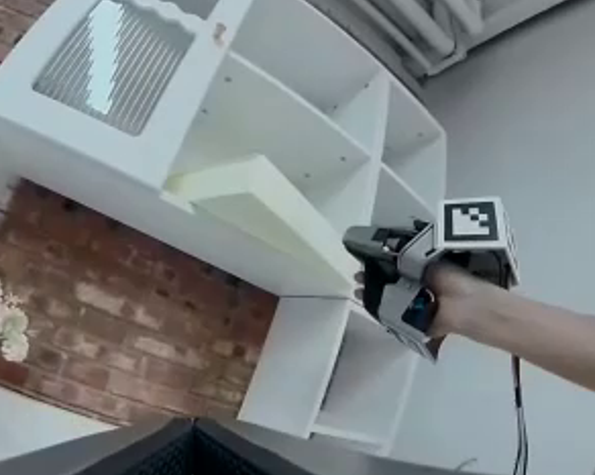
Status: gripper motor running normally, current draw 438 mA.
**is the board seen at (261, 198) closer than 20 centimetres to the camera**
No.

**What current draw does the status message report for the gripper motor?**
The status message reports a current draw of 438 mA.

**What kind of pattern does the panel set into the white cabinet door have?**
Narrow parallel ridges or stripes

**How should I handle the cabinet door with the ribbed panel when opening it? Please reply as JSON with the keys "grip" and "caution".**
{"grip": "Hold the small knob and swing the door gently", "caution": "Avoid pressing or knocking the ribbed panel, in case it is breakable"}

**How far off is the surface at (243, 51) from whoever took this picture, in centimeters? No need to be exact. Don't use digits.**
Eighty-five centimetres.

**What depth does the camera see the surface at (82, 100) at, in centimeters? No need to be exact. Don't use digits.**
Thirty-six centimetres.

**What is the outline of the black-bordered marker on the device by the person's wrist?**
Square

